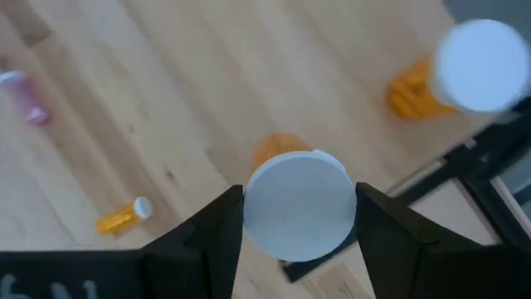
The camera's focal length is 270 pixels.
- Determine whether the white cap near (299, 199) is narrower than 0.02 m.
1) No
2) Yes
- 1
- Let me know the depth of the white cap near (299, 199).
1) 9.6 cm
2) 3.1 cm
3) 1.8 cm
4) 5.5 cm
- 1
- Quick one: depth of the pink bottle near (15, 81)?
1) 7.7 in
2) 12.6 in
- 2
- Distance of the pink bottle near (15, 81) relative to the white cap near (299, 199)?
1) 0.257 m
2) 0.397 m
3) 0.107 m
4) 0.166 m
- 2
